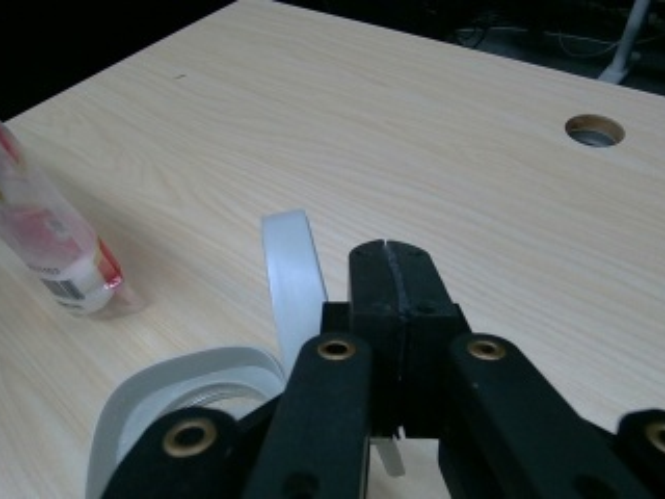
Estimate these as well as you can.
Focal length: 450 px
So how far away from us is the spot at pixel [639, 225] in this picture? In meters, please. 0.320 meters
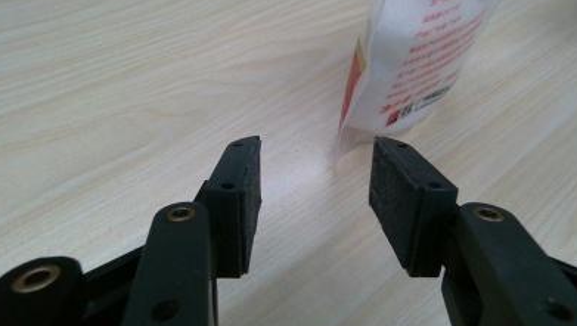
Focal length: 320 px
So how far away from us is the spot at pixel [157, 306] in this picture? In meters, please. 0.051 meters
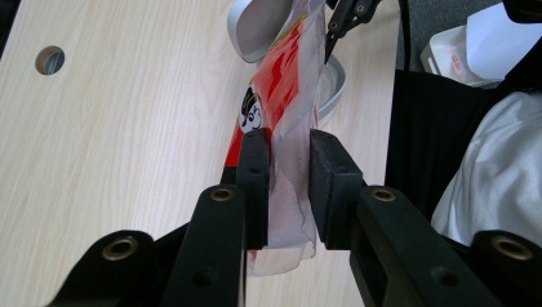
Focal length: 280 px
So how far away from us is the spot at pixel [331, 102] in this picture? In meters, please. 0.273 meters
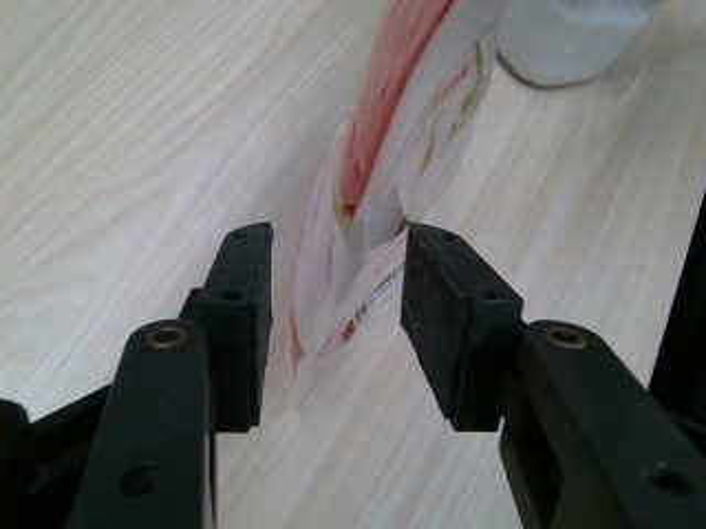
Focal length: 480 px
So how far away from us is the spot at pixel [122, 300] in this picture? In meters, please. 0.200 meters
